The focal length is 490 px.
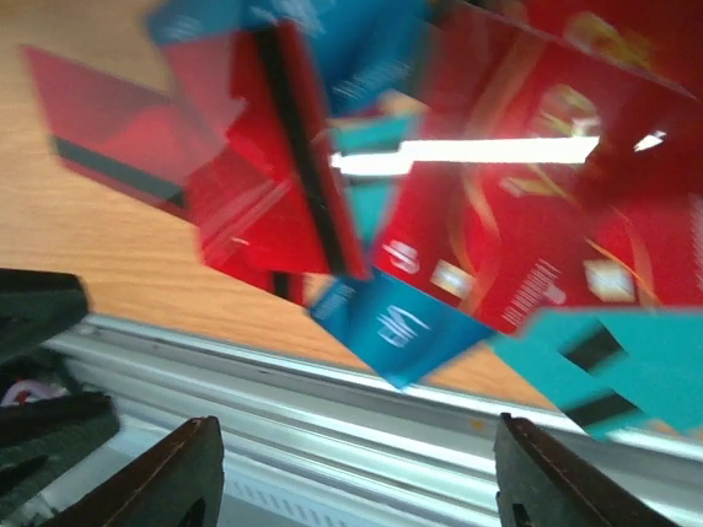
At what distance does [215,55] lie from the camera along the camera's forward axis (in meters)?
0.148

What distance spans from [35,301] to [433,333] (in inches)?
4.84

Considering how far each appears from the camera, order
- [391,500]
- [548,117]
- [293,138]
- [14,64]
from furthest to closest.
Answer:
[391,500]
[14,64]
[293,138]
[548,117]

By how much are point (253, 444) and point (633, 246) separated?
0.251 metres

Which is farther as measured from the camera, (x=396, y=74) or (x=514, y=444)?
(x=396, y=74)

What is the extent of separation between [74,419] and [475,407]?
0.529 ft

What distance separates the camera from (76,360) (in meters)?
0.353

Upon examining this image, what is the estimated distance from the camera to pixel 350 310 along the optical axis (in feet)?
0.614

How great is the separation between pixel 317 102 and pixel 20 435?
0.110m

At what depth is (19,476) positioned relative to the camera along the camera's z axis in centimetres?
10.9

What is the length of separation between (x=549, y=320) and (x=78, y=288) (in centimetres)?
13.7

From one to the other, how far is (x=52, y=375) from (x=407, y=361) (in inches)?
12.51

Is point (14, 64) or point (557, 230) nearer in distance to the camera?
point (557, 230)

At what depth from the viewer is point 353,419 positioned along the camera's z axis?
0.237m

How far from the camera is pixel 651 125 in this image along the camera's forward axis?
10.5cm

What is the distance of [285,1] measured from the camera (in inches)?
5.02

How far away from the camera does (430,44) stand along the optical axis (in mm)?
117

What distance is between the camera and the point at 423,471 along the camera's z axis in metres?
0.231

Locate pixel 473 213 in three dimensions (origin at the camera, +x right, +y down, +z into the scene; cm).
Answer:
(3.5, -1.4, 13.7)

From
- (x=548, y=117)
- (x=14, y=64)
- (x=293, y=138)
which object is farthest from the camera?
(x=14, y=64)

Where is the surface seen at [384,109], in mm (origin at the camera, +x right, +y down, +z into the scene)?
(9, -42, 132)

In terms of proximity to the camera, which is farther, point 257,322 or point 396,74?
point 257,322

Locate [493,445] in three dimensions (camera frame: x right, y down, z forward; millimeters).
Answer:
(62, 79, 208)
